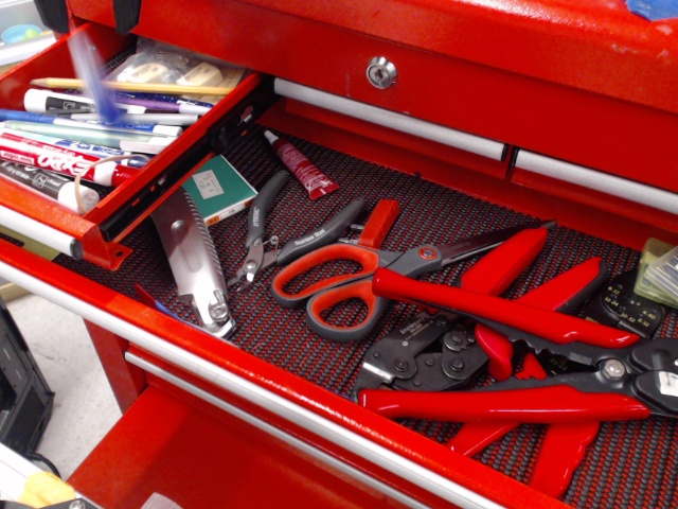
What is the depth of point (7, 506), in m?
0.257
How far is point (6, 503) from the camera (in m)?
0.258
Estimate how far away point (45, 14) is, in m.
0.326
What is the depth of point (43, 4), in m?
0.323
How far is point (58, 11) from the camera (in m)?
0.327
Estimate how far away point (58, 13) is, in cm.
32.8
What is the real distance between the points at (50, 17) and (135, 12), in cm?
4.2
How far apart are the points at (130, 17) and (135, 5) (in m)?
0.007
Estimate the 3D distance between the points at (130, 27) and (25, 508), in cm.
24.0
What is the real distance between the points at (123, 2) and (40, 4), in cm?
4.0
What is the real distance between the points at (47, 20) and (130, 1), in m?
0.043
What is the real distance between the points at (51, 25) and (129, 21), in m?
0.039
